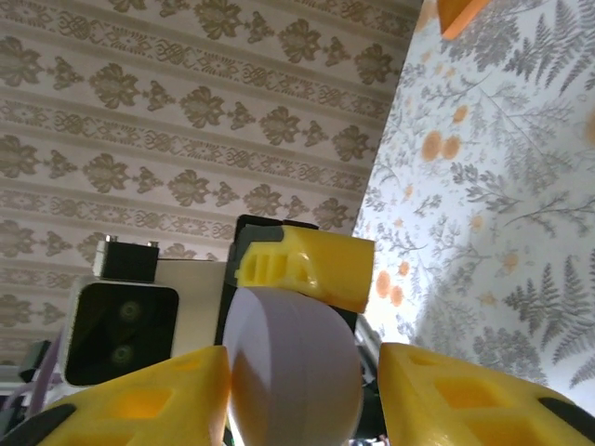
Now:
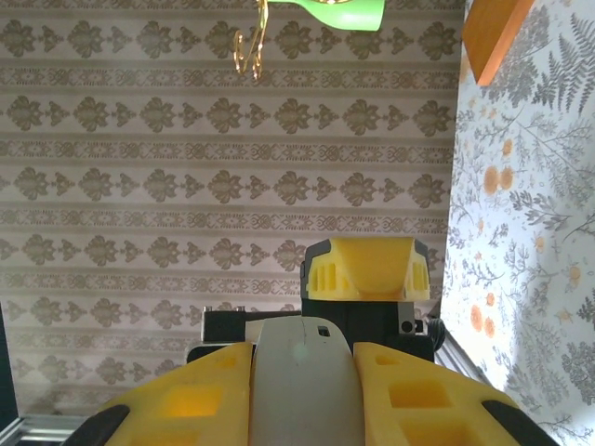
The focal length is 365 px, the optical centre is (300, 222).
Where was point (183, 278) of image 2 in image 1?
[41, 195]
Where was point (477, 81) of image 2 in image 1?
[443, 30]
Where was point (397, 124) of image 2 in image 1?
[336, 61]
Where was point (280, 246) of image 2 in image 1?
[177, 176]
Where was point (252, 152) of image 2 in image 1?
[158, 50]
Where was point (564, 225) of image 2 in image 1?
[511, 209]
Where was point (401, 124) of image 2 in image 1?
[340, 63]
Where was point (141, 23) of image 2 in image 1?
out of view
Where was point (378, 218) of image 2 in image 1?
[296, 163]
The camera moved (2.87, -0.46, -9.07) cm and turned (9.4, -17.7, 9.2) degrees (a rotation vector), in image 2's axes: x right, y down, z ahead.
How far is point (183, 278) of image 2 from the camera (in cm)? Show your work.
Match in image 1: (41, 195)
Lens distortion: small
Without the rotation = (41, 195) rotated by (-9.4, 17.7, -9.2) degrees = (186, 283)
Disparity in y = 283 − 278 = 5 px, too small to triangulate
Depth ≈ 78.2 cm
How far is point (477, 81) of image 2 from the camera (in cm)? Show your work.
Match in image 1: (443, 30)
Lens distortion: small
Without the rotation = (443, 30) rotated by (-9.4, 17.7, -9.2) degrees = (542, 45)
Disparity in x = 542 − 477 = 65 px
Pixels from centre = 542 − 300 = 242 px
Depth = (focal length × move right − pixels from centre × move ahead) / disparity = (365 × 2.87 − 242 × (-9.07)) / 65 = (1047.55 − (-2194.94)) / 65 = 3242.49 / 65 = 49.9 cm
